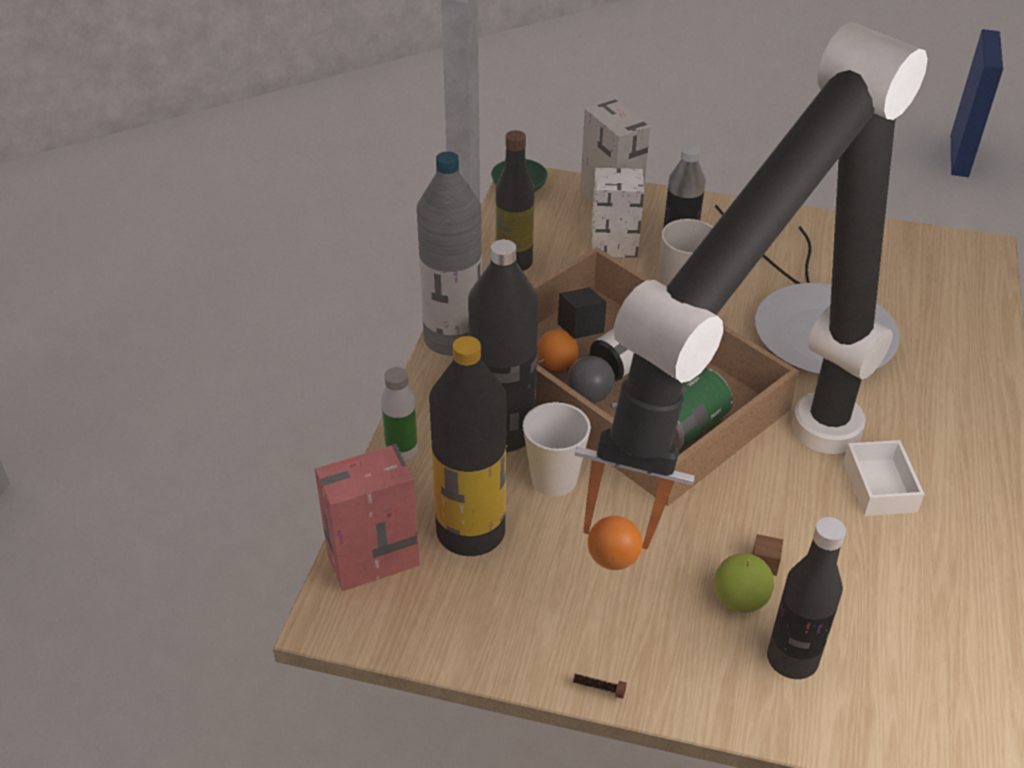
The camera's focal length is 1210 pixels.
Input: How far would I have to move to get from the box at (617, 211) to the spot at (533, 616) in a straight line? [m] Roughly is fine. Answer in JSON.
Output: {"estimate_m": 0.7}
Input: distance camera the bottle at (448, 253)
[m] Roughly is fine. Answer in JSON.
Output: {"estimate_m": 1.6}
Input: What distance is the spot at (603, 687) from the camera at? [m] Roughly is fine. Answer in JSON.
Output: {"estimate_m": 1.4}
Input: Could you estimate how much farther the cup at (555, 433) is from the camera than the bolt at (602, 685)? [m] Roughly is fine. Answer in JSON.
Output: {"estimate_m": 0.2}
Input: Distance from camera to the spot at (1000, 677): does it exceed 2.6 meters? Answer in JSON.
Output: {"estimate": false}
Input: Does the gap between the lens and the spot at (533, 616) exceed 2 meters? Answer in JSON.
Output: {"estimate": false}
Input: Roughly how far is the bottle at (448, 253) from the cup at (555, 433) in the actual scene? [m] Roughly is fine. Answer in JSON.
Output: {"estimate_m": 0.3}
